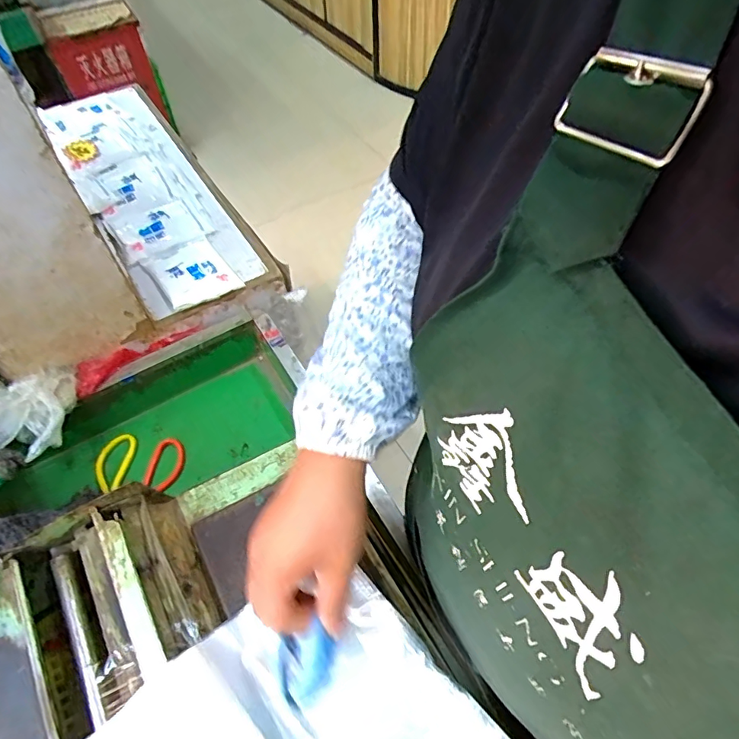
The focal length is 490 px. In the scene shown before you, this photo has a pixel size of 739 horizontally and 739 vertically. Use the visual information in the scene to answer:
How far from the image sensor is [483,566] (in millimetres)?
265

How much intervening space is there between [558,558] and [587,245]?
12.4cm

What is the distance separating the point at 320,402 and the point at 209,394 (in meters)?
0.544

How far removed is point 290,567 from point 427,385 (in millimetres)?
156

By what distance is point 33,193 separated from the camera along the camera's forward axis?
55.1 cm

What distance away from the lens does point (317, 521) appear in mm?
313

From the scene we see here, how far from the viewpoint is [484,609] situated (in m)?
0.285

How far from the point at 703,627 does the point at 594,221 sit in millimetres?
136

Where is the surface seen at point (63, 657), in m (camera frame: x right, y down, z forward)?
(-0.291, 0.274, 0.459)

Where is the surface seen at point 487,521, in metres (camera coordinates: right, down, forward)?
(0.059, 0.076, 0.242)

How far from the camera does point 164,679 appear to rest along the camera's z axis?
0.340 m

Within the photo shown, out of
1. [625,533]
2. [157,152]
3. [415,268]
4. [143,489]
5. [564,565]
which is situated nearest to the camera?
[625,533]

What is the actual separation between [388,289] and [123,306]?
0.496m

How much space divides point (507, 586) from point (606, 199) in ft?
0.607

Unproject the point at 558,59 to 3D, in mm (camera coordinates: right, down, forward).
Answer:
(71, -117, 186)

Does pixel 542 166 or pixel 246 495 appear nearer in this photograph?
pixel 542 166

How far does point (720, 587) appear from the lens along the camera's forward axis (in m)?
0.147

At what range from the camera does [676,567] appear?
156 mm

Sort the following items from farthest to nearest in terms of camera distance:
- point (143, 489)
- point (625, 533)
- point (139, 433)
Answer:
point (139, 433) → point (143, 489) → point (625, 533)

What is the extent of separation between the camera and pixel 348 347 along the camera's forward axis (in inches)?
13.75

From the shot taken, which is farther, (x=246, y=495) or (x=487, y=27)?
(x=246, y=495)

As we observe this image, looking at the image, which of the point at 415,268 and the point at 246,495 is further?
the point at 246,495

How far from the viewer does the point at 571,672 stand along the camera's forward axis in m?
0.213
